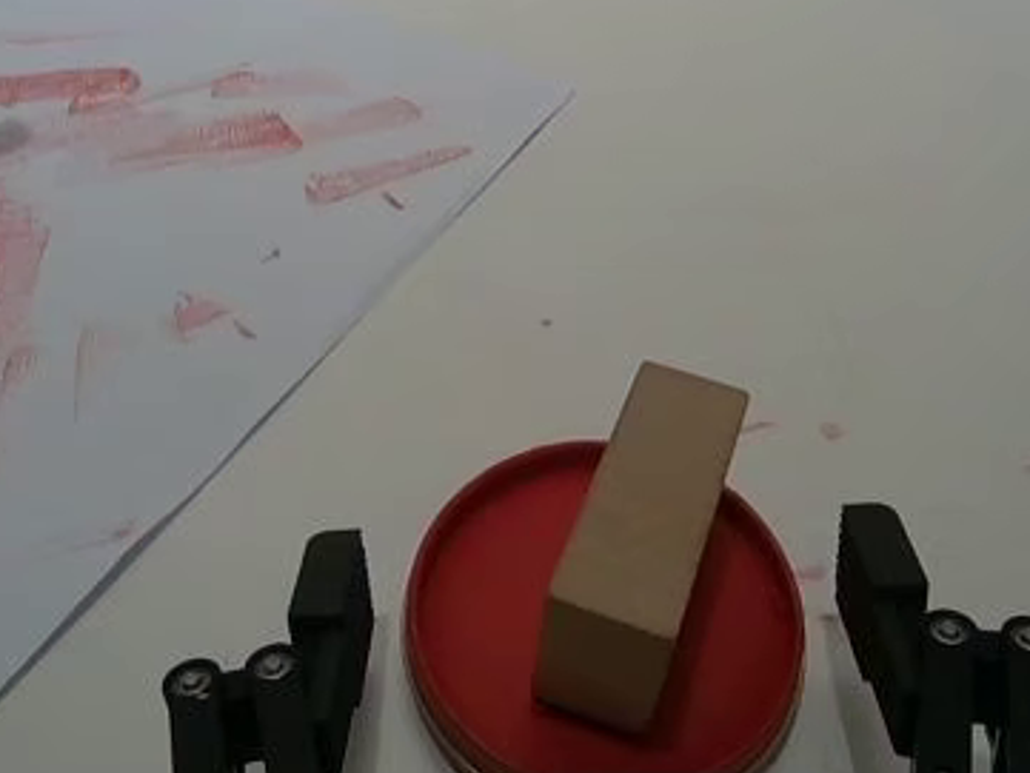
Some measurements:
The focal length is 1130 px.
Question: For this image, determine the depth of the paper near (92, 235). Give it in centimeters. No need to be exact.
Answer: I'd say 24 cm.

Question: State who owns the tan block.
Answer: Can't tell from the photo.

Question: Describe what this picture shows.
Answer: A tan rectangular block rests on a round red dish-like object between two black gripper fingers, with a white sheet of paper covered in red smears on the pale surface nearby.

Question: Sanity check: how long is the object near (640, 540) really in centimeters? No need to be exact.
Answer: About 5 cm, I think.

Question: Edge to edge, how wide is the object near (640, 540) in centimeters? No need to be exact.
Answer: Best guess: 2 cm.

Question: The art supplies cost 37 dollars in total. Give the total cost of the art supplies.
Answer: 37 dollars

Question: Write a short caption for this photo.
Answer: A tan block sits on a round red object beside red-smudged paper.

